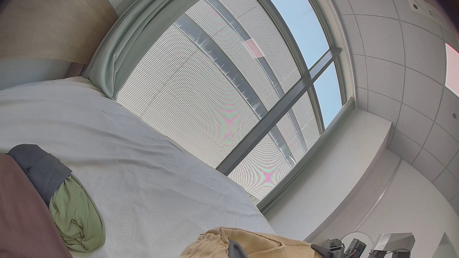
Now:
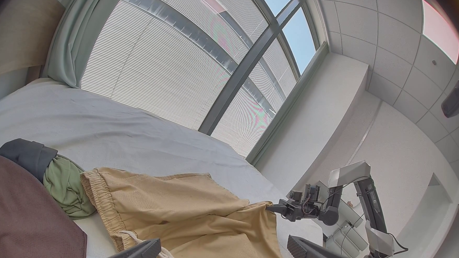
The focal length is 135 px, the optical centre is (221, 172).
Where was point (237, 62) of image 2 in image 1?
[267, 108]
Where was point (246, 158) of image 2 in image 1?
[257, 206]
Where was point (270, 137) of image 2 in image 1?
[285, 187]
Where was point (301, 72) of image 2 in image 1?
[326, 127]
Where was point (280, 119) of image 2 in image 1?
[299, 171]
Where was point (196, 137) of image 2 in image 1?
[213, 176]
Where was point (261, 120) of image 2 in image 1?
[280, 167]
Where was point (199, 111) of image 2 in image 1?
[221, 150]
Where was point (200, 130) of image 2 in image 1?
[218, 169]
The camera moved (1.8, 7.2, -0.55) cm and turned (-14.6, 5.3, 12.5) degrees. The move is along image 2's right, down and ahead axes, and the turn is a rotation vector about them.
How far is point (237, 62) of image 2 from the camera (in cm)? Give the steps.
Same point in image 1: (267, 108)
Lens distortion: too large to triangulate
Depth ≈ 125.3 cm
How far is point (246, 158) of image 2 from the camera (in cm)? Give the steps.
Same point in image 1: (257, 206)
Lens distortion: small
Corrected for the turn = (257, 206) rotated by (14.6, -5.3, -12.5) degrees = (246, 164)
Parallax in y = 164 − 158 = 6 px, too small to triangulate
Depth ≈ 214.7 cm
